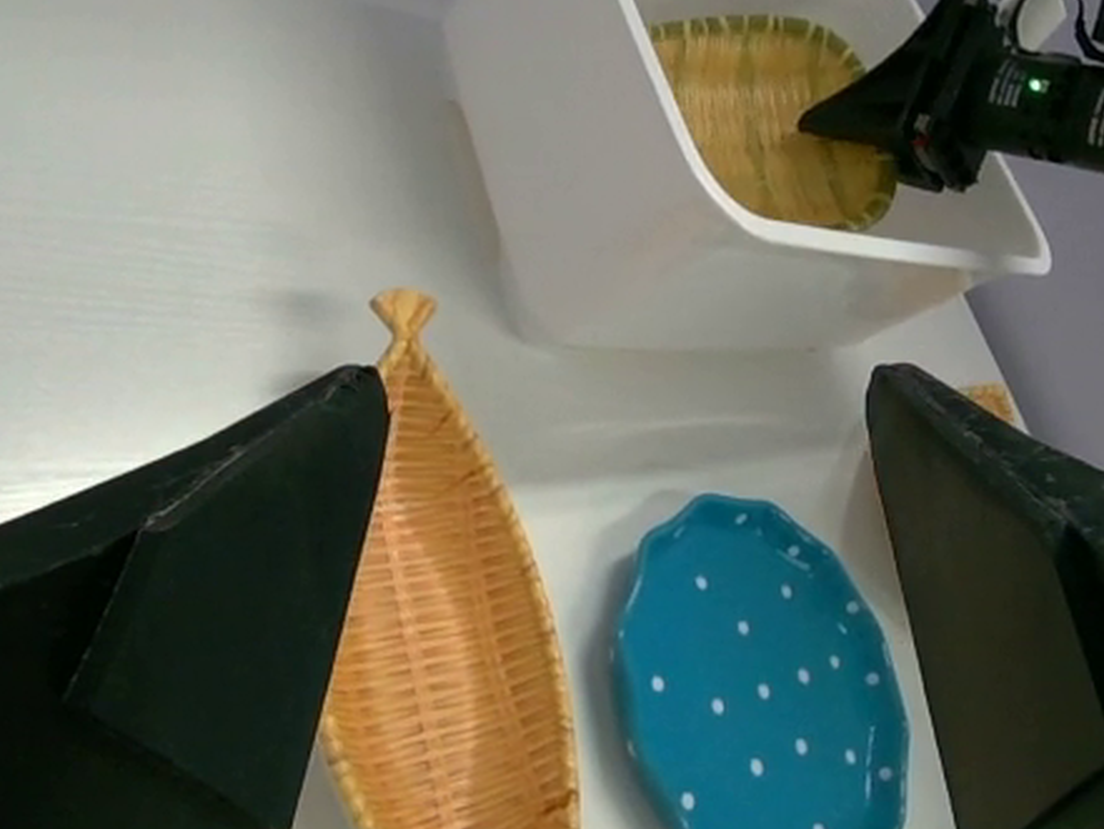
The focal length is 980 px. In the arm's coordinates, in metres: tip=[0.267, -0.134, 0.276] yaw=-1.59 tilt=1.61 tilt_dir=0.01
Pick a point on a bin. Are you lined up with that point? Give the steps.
Bin: at (604, 186)
Where the gripper would land, going straight down: (110, 768)
Offset right in the picture ≈ 0.099 m
Offset up in the picture ≈ 0.238 m
Picture right, in the arm's axes = (cos(yaw), sin(yaw)) = (cos(-1.59), sin(-1.59)) = (-0.019, -1.000)
Picture up, in the arm's axes = (-sin(yaw), cos(yaw)) = (1.000, -0.019)
Move = offset right * picture right + offset up * picture up = 0.099 * (-0.019, -1.000) + 0.238 * (1.000, -0.019) = (0.236, -0.104) m
Target = tip + move = (0.267, -0.134) + (0.236, -0.104) = (0.503, -0.238) m
Distance to move = sqrt(0.236^2 + (-0.104)^2) = 0.258 m
Lined up (within 0.02 m)? 0.258 >= 0.02, so no
